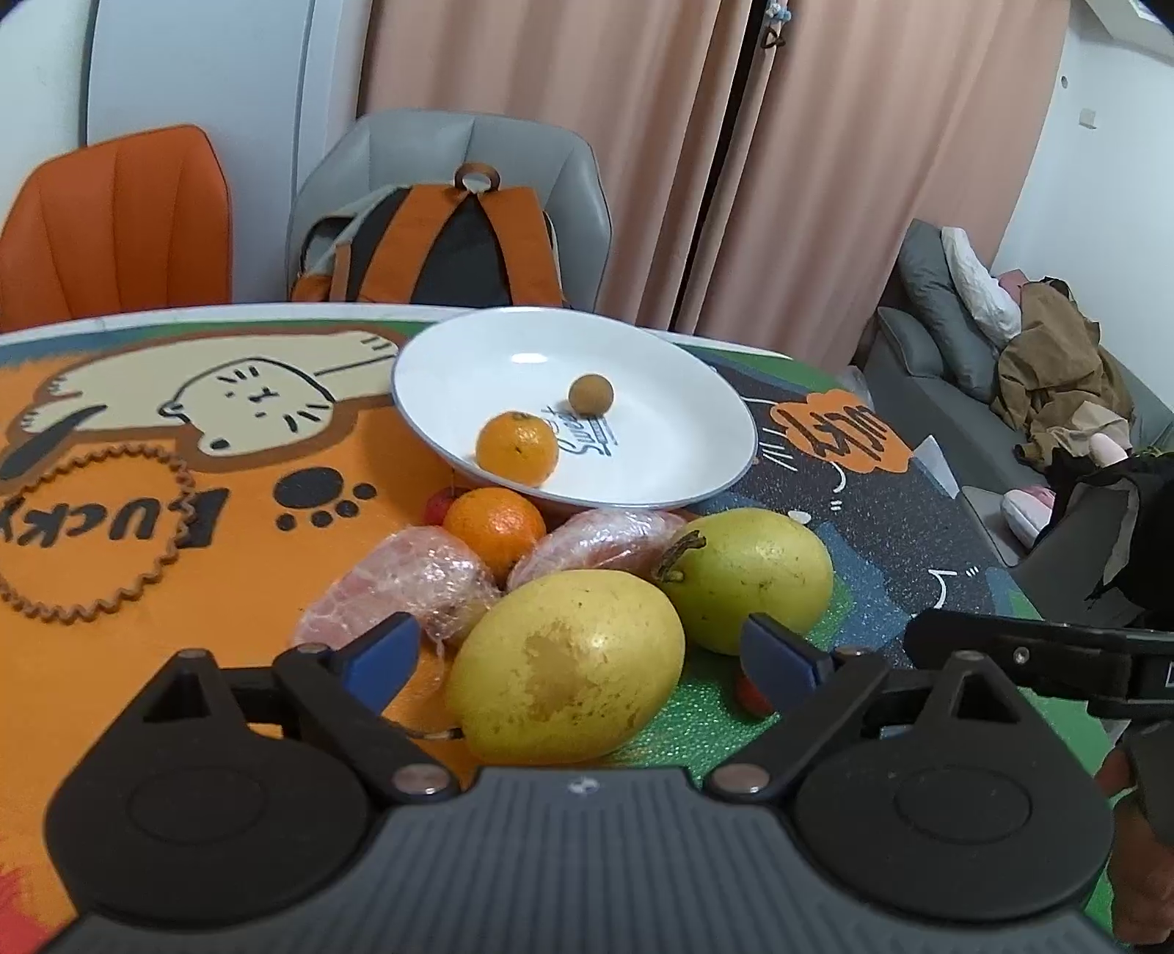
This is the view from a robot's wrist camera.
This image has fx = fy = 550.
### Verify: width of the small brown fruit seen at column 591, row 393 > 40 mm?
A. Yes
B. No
B

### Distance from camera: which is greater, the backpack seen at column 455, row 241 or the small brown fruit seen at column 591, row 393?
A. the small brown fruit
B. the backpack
B

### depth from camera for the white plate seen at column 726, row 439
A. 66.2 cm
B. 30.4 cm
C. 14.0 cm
B

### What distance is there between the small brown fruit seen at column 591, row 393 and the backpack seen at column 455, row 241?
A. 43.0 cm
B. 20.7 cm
A

